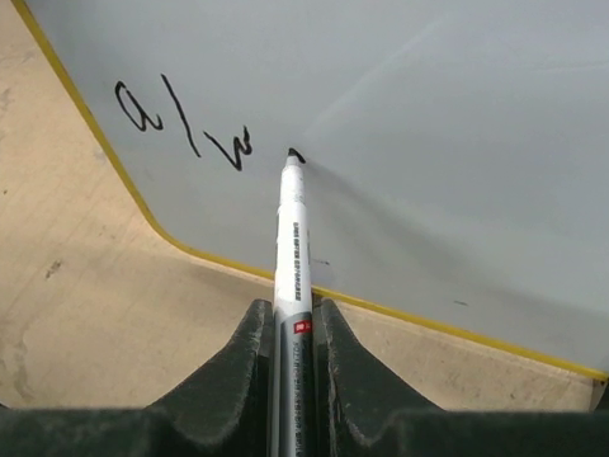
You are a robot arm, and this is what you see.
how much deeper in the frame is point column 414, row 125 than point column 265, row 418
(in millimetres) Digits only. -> 73
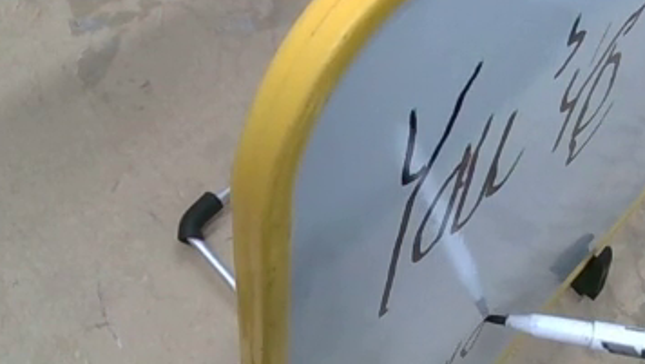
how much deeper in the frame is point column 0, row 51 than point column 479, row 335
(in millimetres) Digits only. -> 103
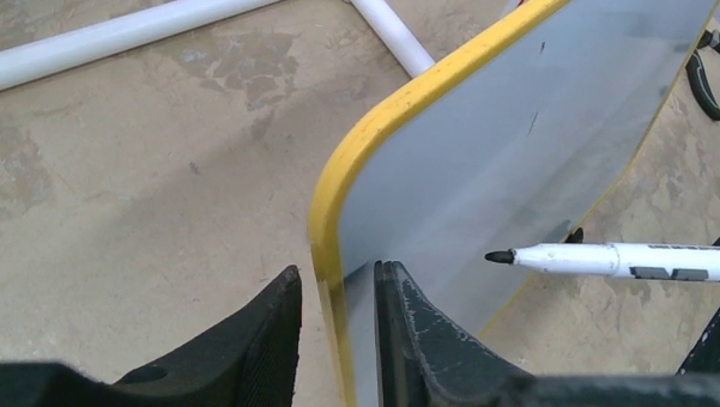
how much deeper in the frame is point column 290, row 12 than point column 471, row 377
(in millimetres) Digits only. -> 404
